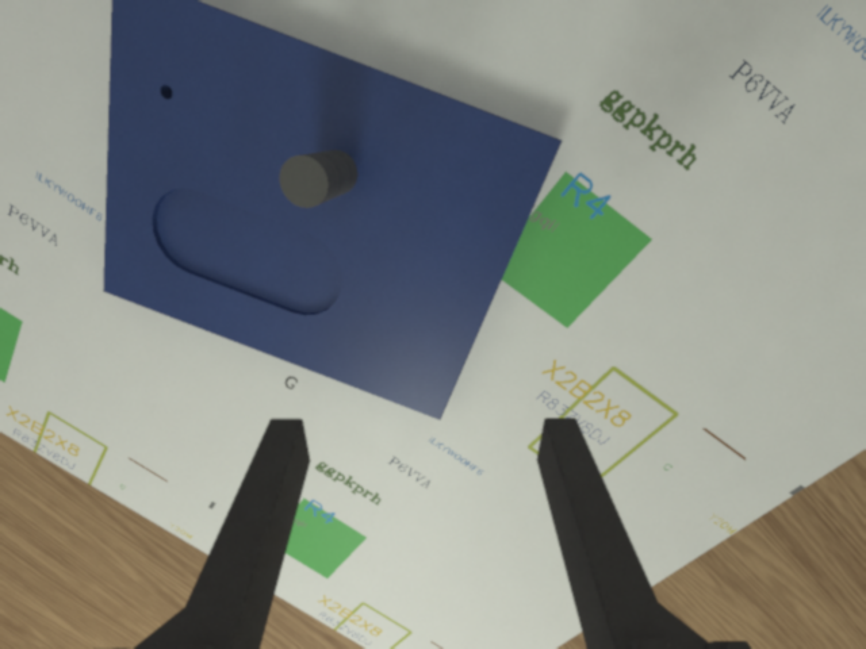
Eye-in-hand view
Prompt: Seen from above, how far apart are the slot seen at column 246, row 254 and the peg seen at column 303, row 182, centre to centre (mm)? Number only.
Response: 58

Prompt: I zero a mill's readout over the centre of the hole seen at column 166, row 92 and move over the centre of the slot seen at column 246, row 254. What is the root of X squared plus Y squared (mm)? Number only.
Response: 70

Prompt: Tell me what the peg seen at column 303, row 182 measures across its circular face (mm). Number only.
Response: 17

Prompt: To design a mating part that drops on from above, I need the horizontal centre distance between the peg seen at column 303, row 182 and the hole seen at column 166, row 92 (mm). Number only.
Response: 75

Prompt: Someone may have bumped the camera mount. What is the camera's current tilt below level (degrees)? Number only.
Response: 65

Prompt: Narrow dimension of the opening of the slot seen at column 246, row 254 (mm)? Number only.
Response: 39

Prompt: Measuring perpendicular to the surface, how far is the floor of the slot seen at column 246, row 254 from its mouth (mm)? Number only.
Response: 3

